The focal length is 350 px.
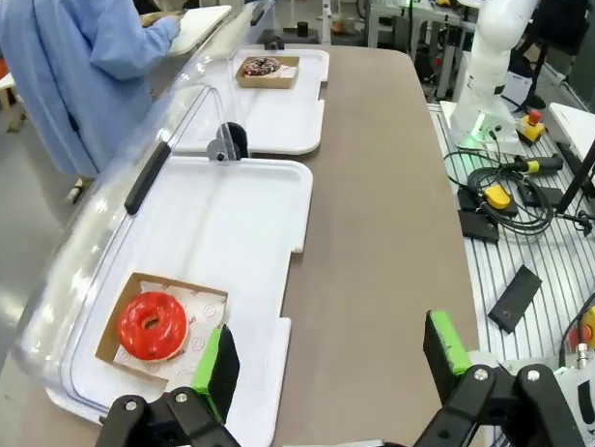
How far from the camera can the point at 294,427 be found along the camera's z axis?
340 millimetres

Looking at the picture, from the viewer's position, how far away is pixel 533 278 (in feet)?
1.936

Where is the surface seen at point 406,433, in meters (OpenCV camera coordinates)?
(0.121, 0.234, 0.329)

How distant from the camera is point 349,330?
0.416 metres

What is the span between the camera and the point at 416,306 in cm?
43.4

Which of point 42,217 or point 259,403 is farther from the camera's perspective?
point 42,217

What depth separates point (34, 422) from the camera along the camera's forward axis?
0.317 m

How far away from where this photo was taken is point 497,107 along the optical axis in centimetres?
81.0

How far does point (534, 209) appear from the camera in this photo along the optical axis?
28.44 inches

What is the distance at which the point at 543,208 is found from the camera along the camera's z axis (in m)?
0.711

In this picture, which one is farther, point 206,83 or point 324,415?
point 206,83

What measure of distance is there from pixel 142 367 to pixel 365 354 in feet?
0.890

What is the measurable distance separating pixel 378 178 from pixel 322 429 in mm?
408

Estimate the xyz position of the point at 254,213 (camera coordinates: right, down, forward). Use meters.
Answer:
(-0.066, -0.016, 0.534)

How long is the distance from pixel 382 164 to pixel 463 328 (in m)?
0.321

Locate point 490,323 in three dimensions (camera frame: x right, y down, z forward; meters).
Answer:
(0.352, 0.182, 0.555)

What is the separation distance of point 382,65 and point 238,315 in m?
0.774

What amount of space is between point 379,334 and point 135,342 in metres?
0.295

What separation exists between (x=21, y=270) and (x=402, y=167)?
185.5 centimetres

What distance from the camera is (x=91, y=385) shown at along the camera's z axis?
0.347 m

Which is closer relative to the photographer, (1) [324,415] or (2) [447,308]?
(1) [324,415]

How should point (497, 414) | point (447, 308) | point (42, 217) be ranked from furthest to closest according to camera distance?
1. point (42, 217)
2. point (447, 308)
3. point (497, 414)

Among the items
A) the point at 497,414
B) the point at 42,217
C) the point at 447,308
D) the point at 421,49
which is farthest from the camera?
the point at 421,49
